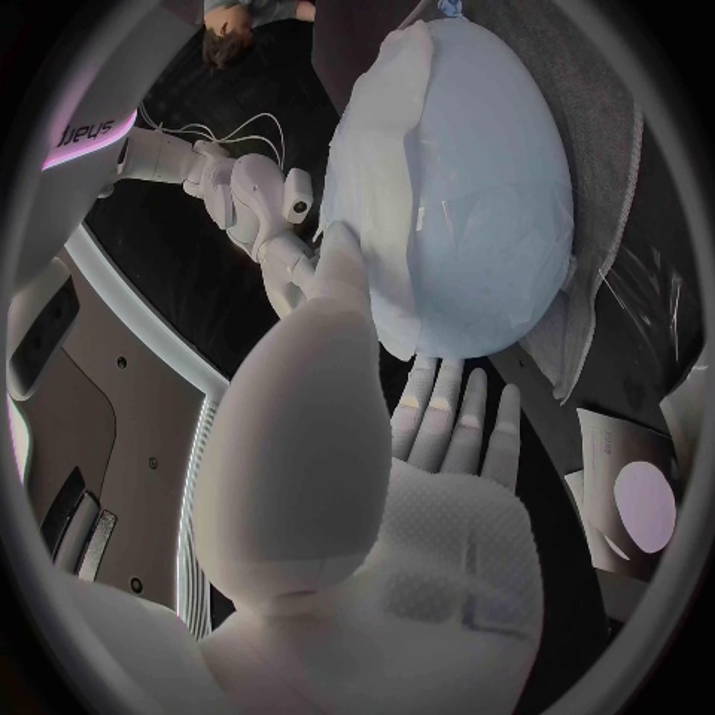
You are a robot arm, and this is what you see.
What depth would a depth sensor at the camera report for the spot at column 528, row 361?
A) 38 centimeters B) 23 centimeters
B
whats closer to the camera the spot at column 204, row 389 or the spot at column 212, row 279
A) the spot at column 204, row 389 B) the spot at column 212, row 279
B
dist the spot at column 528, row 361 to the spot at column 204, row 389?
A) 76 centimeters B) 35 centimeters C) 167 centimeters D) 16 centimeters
C
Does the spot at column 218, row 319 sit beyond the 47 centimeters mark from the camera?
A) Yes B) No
A
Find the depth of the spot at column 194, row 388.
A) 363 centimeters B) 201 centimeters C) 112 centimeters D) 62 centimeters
C
